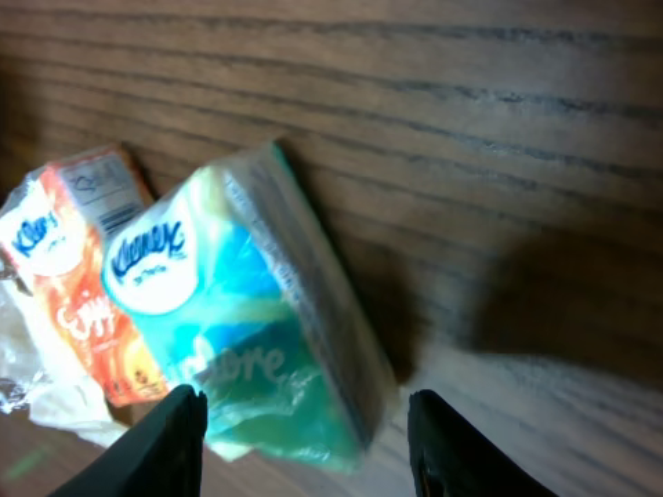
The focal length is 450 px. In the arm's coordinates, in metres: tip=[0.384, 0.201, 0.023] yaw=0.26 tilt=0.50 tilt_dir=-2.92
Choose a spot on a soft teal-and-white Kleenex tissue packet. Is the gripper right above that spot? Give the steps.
Soft teal-and-white Kleenex tissue packet: at (227, 282)
Spot straight below the gripper: (318, 407)
Error right in the picture ≈ -0.021 m
Error up in the picture ≈ 0.026 m
Picture right, in the arm's axes = (cos(yaw), sin(yaw)) = (cos(0.26), sin(0.26)) = (0.966, 0.257)
Picture up, in the arm's axes = (-sin(yaw), cos(yaw)) = (-0.257, 0.966)
Move = error right * picture right + error up * picture up = -0.021 * (0.966, 0.257) + 0.026 * (-0.257, 0.966) = (-0.027, 0.020) m
Goal = tip + move = (0.384, 0.201) + (-0.027, 0.020) = (0.357, 0.221) m
Length of the move = sqrt((-0.027)^2 + 0.020^2) = 0.034 m
Lined up (within 0.02 m)? 0.034 >= 0.02, so no
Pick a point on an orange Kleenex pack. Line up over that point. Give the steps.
Orange Kleenex pack: at (76, 200)
Spot straight below the gripper: (318, 407)
Error right in the picture ≈ -0.079 m
Error up in the picture ≈ 0.032 m
Picture right, in the arm's axes = (cos(yaw), sin(yaw)) = (cos(0.26), sin(0.26)) = (0.966, 0.257)
Picture up, in the arm's axes = (-sin(yaw), cos(yaw)) = (-0.257, 0.966)
Move = error right * picture right + error up * picture up = -0.079 * (0.966, 0.257) + 0.032 * (-0.257, 0.966) = (-0.085, 0.011) m
Goal = tip + move = (0.384, 0.201) + (-0.085, 0.011) = (0.299, 0.212) m
Length of the move = sqrt((-0.085)^2 + 0.011^2) = 0.086 m
Already lined up (within 0.02 m)? 0.086 >= 0.02, so no
